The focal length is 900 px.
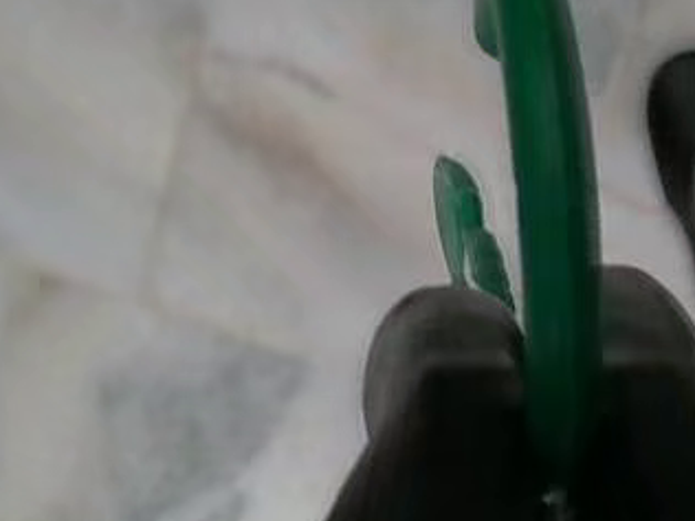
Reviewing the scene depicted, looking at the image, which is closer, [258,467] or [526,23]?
[526,23]

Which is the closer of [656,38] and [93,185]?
[656,38]

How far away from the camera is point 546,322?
0.067m

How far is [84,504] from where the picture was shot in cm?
79.5

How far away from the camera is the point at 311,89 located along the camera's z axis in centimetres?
64.3

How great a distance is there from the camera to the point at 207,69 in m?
0.661

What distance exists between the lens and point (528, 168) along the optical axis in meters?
0.068

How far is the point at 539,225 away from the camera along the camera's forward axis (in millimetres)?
68

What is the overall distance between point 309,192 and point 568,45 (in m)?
0.595

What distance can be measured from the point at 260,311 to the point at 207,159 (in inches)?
4.74

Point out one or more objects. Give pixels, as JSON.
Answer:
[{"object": "green hanger", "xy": [542, 161]}]

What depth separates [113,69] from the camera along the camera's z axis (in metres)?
0.682

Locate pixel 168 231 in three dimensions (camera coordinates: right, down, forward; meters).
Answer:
(-0.135, -0.021, 0.703)

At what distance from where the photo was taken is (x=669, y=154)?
561 mm

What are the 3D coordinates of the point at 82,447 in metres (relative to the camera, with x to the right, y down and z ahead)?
(-0.220, 0.157, 0.779)

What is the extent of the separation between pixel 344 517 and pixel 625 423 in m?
0.022

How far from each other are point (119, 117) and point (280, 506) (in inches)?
12.96
